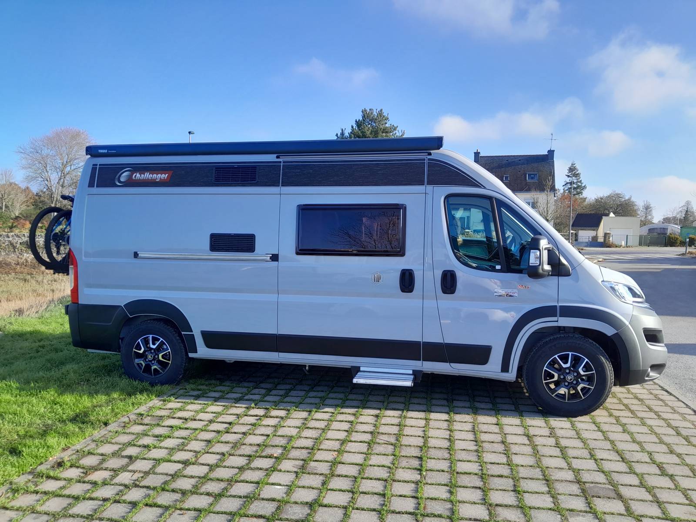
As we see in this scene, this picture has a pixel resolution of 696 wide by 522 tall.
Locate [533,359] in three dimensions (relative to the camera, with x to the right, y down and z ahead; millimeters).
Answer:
(1808, 958, 4996)

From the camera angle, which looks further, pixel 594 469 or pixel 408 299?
pixel 408 299

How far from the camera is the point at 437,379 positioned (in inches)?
242

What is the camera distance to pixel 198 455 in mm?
4027

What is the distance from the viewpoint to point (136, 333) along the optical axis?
5.80 meters

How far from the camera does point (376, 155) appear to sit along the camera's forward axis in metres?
5.32

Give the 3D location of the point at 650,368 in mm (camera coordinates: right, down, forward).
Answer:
(2923, 1039, 4957)

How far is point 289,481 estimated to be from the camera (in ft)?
11.9

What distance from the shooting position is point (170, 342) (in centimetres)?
575

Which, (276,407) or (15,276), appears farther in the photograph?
(15,276)

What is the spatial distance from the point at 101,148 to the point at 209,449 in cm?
375

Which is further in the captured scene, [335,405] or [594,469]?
[335,405]

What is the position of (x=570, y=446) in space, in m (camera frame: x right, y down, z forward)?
(1.87, 1.55, 4.30)

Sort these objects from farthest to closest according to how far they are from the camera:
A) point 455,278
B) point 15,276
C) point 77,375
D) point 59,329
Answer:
point 15,276 → point 59,329 → point 77,375 → point 455,278

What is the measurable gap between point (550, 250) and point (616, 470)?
6.42 feet

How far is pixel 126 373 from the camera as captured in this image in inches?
231

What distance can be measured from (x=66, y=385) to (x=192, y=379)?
1328 millimetres

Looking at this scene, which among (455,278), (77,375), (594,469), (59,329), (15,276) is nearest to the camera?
(594,469)

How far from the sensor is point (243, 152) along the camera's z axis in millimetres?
5629

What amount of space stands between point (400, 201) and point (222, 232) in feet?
6.37

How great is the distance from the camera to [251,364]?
22.1 feet

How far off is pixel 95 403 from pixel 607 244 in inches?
2397

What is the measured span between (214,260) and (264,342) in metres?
1.03
